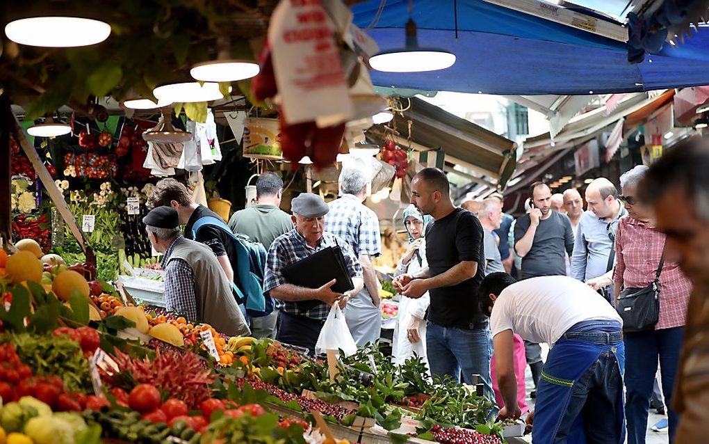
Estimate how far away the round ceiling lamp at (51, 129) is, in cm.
690.2
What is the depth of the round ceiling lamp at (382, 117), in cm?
725.4
